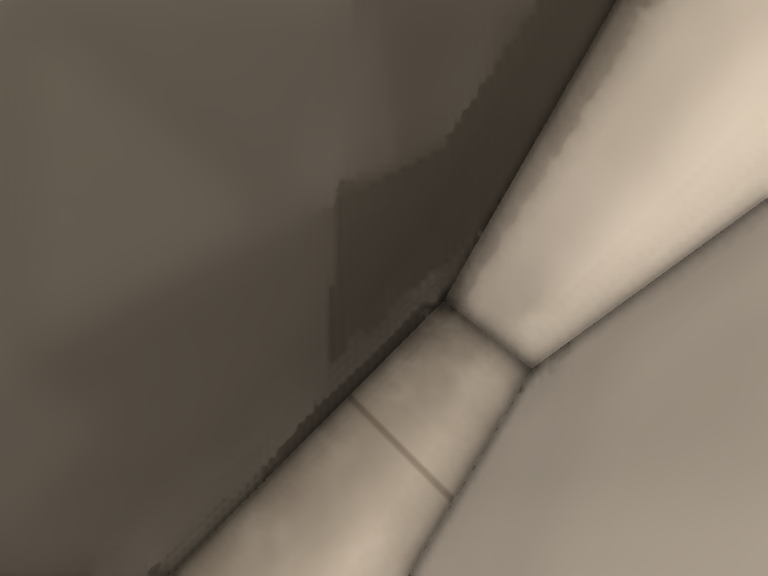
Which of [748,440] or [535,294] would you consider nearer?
[748,440]

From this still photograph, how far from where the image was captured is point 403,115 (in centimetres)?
10.7

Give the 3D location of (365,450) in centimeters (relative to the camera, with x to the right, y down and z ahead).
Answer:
(-2.0, 17.2, 33.5)

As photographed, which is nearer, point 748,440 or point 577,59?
point 748,440

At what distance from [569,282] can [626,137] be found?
0.141 metres

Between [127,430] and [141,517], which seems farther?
[141,517]

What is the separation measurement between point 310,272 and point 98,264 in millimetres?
69

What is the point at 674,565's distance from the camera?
3.80 inches

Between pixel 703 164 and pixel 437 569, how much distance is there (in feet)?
1.139

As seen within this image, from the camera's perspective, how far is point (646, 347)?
0.671ft

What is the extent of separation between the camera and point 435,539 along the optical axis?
0.941ft

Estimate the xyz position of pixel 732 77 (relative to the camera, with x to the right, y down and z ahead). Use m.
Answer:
(0.209, -0.126, 0.191)

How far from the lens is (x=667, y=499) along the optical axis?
0.376 ft

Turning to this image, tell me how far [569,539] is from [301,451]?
253mm

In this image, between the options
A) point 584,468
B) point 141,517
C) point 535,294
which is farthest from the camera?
point 535,294

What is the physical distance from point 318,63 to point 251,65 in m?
0.017

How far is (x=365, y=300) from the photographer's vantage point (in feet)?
0.650

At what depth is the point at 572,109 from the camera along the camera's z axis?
250mm

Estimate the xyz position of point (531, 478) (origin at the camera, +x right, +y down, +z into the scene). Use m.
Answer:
(0.099, 0.128, 0.213)

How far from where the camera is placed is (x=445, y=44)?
10.0 centimetres

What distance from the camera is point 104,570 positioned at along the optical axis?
6.04 inches

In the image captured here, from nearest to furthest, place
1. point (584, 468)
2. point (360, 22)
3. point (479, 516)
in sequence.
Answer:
point (360, 22) < point (584, 468) < point (479, 516)

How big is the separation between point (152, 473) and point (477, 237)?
332 mm
